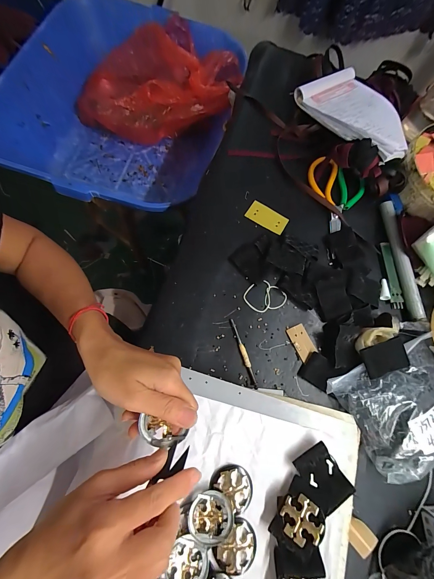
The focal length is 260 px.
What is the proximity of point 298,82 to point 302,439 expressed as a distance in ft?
1.942

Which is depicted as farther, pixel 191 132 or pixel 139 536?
pixel 191 132

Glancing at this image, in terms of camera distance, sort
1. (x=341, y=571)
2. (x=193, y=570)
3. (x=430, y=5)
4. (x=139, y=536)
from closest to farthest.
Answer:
(x=139, y=536), (x=193, y=570), (x=341, y=571), (x=430, y=5)

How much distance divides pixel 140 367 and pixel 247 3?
1.582 meters

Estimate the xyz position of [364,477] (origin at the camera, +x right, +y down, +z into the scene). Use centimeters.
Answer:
(19.6, 24.9, 34.3)

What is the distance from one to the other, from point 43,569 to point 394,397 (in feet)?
1.245

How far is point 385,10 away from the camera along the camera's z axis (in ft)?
2.988

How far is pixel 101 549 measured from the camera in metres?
0.168

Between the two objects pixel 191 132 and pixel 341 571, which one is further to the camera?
pixel 191 132

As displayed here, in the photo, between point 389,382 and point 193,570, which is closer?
point 193,570

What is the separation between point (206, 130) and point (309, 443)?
76.4 centimetres

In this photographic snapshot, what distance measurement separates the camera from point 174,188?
0.735 metres

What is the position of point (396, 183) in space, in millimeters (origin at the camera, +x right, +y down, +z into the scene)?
(303, -179, 437)

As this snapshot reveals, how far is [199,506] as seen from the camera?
265 millimetres

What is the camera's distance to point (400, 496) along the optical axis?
1.111 feet

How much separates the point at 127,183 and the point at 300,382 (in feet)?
2.235

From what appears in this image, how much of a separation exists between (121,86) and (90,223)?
56.6 centimetres

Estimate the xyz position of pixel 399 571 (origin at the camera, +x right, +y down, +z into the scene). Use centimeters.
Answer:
(20.4, 31.5, 28.9)

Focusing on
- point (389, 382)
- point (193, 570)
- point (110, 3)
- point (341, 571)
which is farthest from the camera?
point (110, 3)

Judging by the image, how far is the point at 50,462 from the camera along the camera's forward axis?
279 mm

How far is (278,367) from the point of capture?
1.204 ft

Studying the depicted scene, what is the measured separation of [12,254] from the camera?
0.286m

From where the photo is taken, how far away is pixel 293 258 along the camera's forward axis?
15.70 inches
